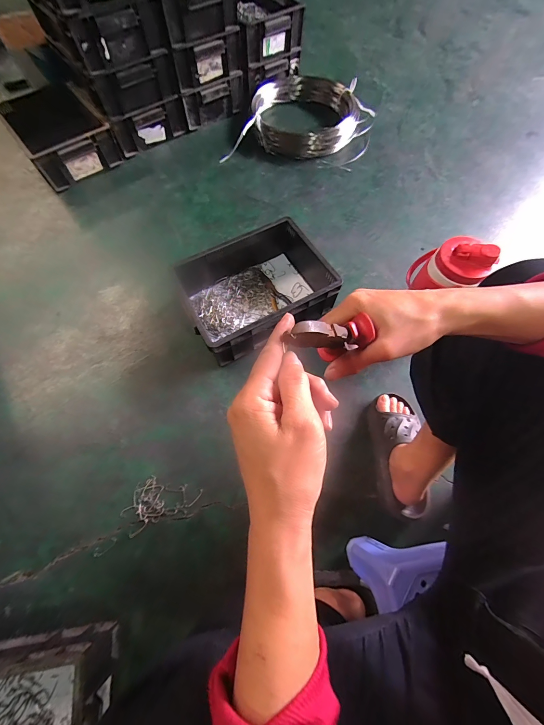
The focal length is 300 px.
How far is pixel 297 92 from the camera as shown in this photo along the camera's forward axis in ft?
3.706

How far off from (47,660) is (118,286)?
0.739 metres

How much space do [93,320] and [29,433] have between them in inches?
11.69

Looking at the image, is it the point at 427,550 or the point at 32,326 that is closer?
the point at 427,550

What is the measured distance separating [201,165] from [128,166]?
0.253m

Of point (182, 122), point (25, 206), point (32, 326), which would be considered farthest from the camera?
point (182, 122)

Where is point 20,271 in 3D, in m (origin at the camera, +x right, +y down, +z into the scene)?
(-0.712, -0.259, 0.844)

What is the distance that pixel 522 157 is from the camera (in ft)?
3.375

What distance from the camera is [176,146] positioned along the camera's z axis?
1082 millimetres

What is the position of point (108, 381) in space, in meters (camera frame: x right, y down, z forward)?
(-0.386, 0.045, 0.703)

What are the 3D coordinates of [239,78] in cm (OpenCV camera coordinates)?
(-11.6, -100.2, 104.9)

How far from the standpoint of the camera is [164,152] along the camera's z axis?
106.8cm

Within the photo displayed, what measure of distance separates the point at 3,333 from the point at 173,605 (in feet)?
2.513

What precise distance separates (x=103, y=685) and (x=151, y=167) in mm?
1335

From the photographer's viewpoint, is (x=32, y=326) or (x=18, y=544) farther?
(x=32, y=326)

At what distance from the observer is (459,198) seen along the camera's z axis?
0.962 metres

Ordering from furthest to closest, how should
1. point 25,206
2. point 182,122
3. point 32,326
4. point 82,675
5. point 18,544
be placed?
point 182,122 → point 25,206 → point 32,326 → point 18,544 → point 82,675

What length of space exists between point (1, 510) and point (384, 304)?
78.2cm

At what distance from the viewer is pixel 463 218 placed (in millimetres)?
924

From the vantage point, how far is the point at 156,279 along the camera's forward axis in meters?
0.807

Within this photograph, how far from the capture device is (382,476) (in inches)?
22.74

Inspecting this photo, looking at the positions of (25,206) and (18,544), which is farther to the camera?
(25,206)

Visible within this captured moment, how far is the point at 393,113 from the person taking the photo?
114.7cm
